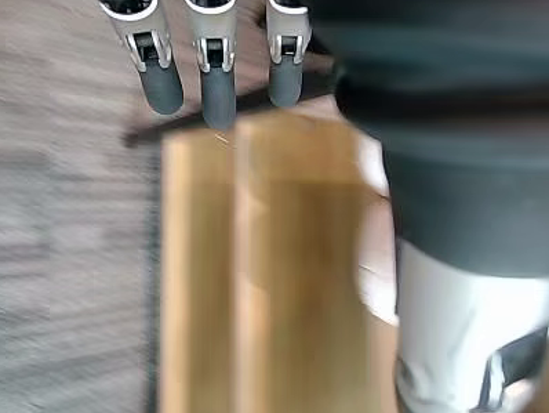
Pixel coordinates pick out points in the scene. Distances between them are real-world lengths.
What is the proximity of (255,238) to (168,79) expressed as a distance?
285 millimetres

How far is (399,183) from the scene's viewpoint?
6.1 cm

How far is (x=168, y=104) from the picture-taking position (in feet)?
0.55

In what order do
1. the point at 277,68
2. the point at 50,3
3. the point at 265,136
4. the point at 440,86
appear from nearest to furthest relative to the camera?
the point at 440,86
the point at 277,68
the point at 265,136
the point at 50,3

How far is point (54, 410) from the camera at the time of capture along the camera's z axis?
0.56 meters

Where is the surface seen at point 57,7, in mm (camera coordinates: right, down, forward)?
(-299, -274, 534)

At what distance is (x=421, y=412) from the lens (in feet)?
0.27

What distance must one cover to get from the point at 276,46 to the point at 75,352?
587 millimetres

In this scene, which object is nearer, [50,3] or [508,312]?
[508,312]

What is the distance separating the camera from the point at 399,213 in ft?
0.21

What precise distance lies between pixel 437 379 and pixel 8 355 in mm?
604

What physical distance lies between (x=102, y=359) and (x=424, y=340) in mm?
631

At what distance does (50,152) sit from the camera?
54.1cm

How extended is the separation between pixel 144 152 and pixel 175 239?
0.16 metres

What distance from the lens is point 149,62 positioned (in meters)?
0.14

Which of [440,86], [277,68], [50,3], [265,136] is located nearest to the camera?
[440,86]

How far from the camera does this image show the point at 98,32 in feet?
1.88

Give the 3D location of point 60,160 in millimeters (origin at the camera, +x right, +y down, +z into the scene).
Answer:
(-297, -63, 550)

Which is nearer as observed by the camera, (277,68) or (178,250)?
(277,68)

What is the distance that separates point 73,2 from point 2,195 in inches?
11.21

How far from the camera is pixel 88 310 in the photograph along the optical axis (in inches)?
23.12

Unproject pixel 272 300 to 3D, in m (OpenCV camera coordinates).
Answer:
(-0.003, 0.093, 0.428)

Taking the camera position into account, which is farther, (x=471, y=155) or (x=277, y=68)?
(x=277, y=68)
